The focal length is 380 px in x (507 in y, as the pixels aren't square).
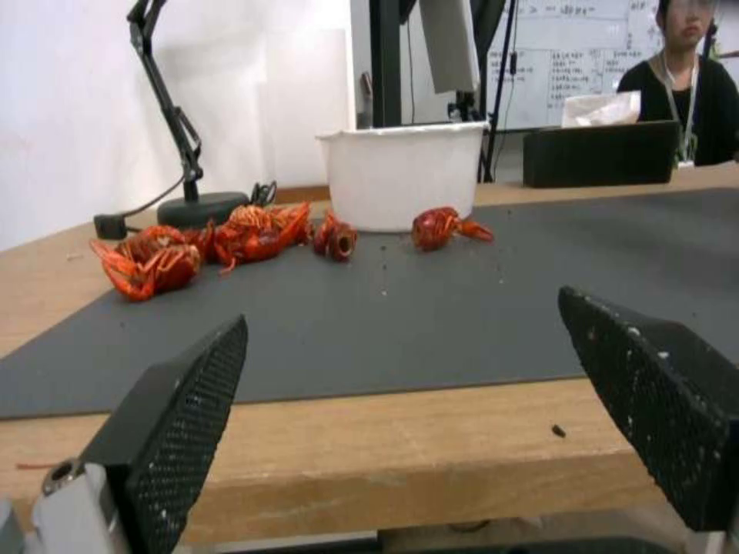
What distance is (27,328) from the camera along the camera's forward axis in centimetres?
28.6

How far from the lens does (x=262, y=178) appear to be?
76.4 centimetres

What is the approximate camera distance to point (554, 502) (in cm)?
14.6

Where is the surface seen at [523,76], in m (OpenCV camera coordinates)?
(0.987, -0.981, 2.382)

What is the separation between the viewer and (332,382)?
0.636 ft

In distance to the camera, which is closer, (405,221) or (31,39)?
(405,221)

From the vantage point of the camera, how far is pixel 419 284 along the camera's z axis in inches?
11.88

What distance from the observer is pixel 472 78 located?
120.9 centimetres

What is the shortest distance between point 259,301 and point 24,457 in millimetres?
152

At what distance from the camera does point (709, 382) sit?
0.074 metres

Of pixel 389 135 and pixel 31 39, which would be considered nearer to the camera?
pixel 389 135

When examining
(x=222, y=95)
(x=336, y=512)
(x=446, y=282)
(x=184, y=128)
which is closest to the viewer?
(x=336, y=512)

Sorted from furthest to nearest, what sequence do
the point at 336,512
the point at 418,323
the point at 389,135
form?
1. the point at 389,135
2. the point at 418,323
3. the point at 336,512

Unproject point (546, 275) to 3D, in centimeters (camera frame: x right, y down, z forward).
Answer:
(14.2, -0.3, 29.9)

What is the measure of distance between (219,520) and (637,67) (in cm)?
223.5

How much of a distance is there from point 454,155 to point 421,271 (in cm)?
14.7

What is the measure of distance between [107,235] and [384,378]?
0.528 metres

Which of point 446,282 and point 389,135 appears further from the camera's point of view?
point 389,135

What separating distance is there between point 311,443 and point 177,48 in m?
0.750

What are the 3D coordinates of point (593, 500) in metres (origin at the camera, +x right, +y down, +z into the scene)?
(0.088, 0.064, 0.145)

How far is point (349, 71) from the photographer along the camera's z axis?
72.2 cm

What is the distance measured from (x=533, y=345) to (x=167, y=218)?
544 mm

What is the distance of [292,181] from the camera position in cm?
72.2
